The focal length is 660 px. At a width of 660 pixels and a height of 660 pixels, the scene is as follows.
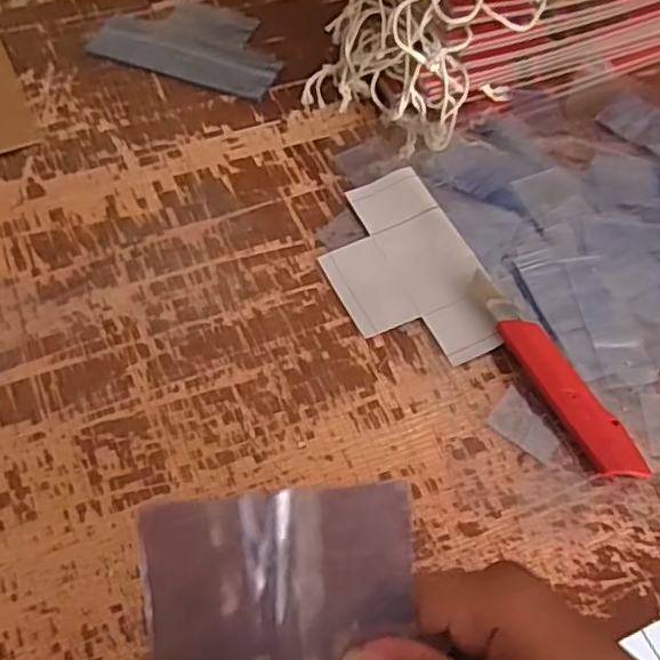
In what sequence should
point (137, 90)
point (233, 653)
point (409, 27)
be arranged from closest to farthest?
point (233, 653), point (409, 27), point (137, 90)

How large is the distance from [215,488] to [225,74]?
0.389 metres

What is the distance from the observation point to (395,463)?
41.6 cm

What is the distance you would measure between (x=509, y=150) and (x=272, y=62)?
22.9 cm

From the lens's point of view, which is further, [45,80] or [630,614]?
[45,80]

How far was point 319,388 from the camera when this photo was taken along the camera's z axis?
445mm

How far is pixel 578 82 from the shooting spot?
2.083 feet

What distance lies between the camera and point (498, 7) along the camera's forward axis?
515 millimetres

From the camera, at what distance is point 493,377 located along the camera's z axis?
1.498 feet

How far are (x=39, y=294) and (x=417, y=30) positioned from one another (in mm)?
340

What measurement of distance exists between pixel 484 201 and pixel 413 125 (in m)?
0.101

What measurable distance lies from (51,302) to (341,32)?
323 mm

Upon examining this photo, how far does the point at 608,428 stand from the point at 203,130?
400 mm

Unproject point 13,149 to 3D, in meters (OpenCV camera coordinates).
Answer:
(-0.256, -0.142, 0.556)

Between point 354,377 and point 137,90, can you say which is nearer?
point 354,377

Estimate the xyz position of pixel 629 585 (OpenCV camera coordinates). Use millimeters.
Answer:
(179, 154, 382)

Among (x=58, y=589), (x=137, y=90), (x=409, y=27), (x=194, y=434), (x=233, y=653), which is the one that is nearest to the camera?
(x=233, y=653)

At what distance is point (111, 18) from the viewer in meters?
0.654

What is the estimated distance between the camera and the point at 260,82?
0.615 metres

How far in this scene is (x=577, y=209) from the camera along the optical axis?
53.3 cm

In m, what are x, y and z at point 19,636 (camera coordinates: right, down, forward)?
(-0.170, 0.169, 0.349)

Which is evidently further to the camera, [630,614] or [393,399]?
[393,399]

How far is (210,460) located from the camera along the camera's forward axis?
41.2cm
